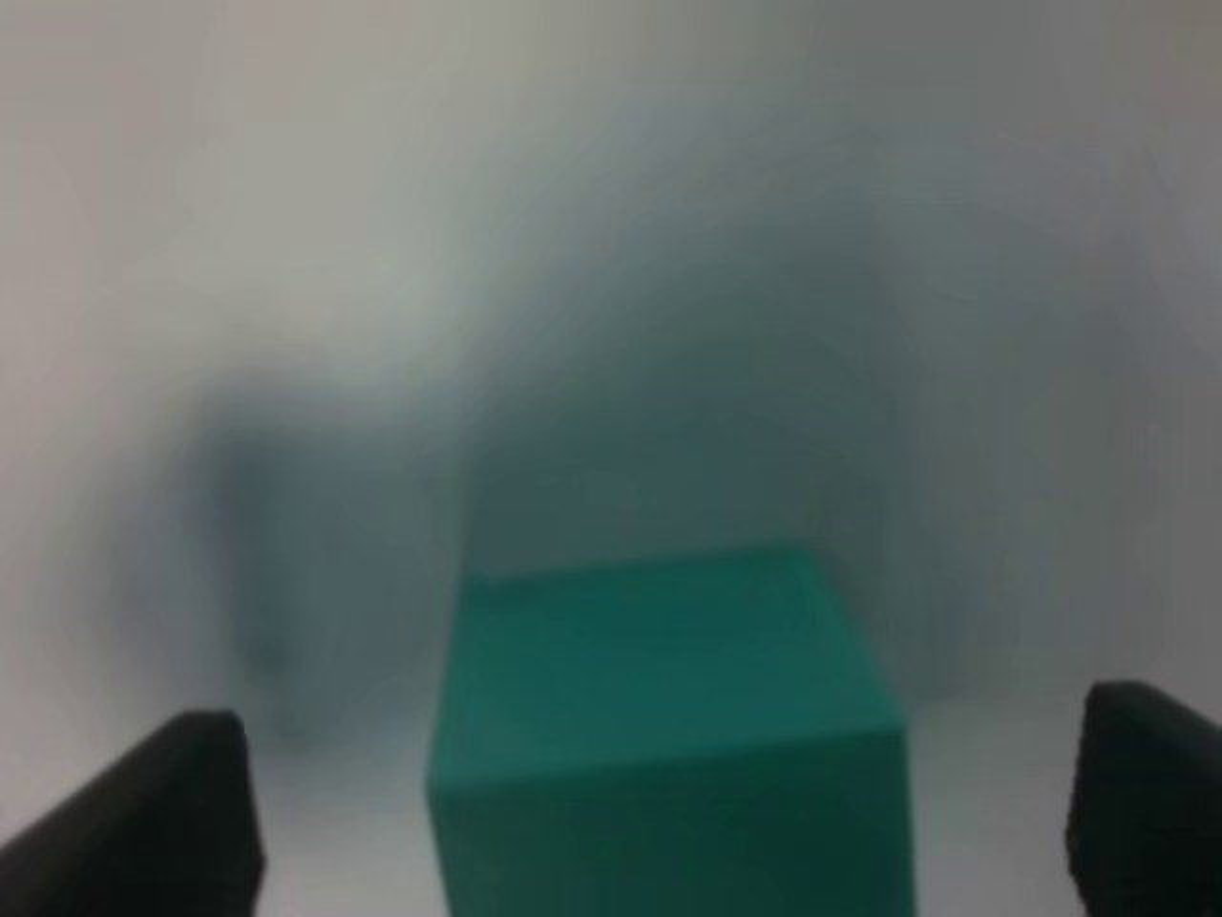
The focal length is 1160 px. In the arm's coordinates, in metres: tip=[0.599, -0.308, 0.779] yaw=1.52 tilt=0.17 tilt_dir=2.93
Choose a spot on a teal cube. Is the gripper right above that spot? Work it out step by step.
Teal cube: pixel (669, 797)
Spot straight below the gripper: (639, 749)
Offset right in the picture ≈ 0.001 m
Offset up in the picture ≈ 0.005 m, after correcting for the viewing angle (in raw pixels, the point is below the landing spot)
Picture right, in the arm's axes = (cos(yaw), sin(yaw)) = (cos(1.52), sin(1.52)) = (0.051, 0.999)
Picture up, in the arm's axes = (-sin(yaw), cos(yaw)) = (-0.999, 0.051)
Move = offset right * picture right + offset up * picture up = 0.001 * (0.051, 0.999) + 0.005 * (-0.999, 0.051) = (-0.005, 0.001) m
New position = tip + move = (0.599, -0.308) + (-0.005, 0.001) = (0.594, -0.307) m
Distance to move = sqrt((-0.005)^2 + 0.001^2) = 0.005 m
Lined up (within 0.02 m)? 0.005 < 0.02, so yes
